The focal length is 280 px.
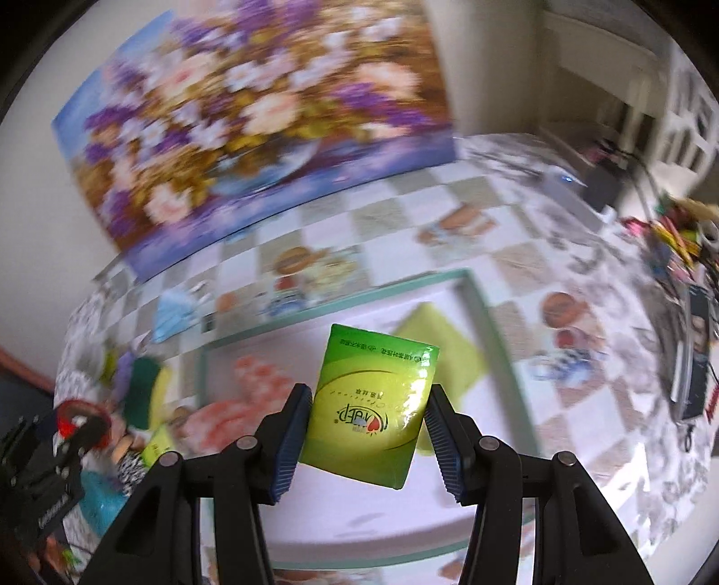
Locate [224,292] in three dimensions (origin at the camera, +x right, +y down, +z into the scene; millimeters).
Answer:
(-183, -32, 328)

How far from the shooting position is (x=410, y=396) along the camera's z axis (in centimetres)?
10.4

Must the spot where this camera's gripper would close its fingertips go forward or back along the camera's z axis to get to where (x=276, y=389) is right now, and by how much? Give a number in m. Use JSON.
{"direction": "forward", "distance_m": 0.086}

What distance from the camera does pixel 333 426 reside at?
10.3 cm

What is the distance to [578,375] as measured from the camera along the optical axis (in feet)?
0.667

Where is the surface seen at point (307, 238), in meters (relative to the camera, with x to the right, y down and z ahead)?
(-0.072, -0.100, 0.336)

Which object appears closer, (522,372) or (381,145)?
(522,372)

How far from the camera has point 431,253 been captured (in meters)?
0.290

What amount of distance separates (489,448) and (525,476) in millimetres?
16

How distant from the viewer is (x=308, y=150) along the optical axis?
1.035 ft

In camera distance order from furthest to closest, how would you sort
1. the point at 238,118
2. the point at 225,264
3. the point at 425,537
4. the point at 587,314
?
the point at 225,264 > the point at 238,118 > the point at 587,314 > the point at 425,537

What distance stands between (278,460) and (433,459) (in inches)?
6.80

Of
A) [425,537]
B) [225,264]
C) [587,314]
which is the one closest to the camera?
[425,537]

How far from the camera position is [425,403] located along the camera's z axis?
0.339ft

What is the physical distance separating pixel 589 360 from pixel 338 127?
0.400m

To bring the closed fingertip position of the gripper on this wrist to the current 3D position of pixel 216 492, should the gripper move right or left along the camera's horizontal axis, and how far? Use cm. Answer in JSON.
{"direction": "left", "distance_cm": 3.8}

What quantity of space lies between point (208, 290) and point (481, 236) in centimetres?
35.8

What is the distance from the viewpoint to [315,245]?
0.328 m

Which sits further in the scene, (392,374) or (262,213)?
(262,213)

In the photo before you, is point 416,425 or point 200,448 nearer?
point 416,425

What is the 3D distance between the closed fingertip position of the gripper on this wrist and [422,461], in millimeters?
121

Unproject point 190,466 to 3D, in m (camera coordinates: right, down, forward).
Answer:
(-0.054, 0.047, 0.064)

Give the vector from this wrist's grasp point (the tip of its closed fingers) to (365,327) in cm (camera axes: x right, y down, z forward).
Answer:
(0.0, -2.6, 13.7)

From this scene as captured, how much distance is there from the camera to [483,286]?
263mm

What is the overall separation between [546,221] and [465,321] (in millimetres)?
190

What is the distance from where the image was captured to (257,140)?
0.290 meters

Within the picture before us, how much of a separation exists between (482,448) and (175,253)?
48.4cm
